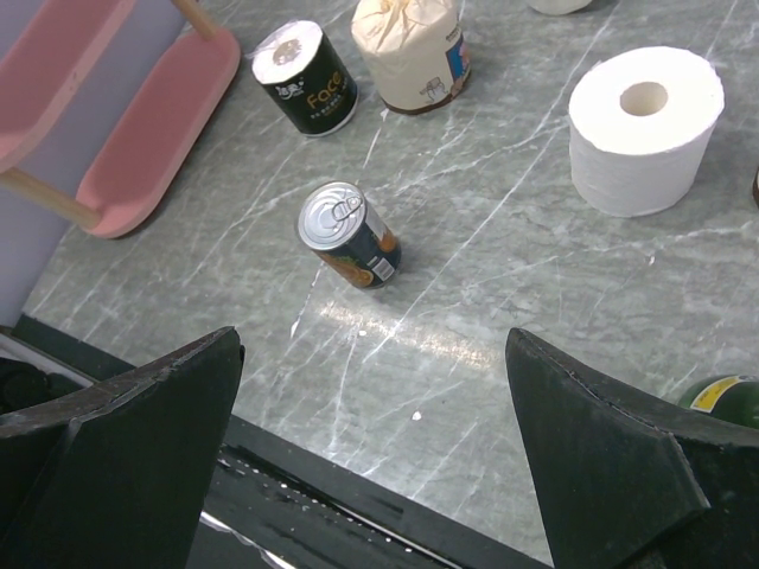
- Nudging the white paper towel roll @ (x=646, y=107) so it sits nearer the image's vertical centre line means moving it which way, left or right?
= left
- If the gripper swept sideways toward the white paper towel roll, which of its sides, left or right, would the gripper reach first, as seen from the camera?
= left
